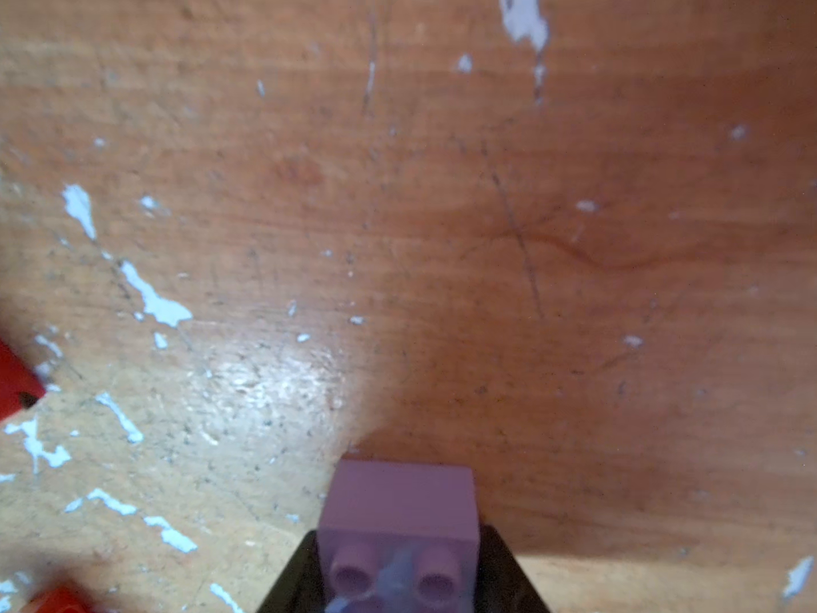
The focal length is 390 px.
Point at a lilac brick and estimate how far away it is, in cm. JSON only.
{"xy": [398, 533], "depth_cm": 7.7}
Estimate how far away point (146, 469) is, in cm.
10.0
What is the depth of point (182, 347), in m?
0.09
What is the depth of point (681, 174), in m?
0.07
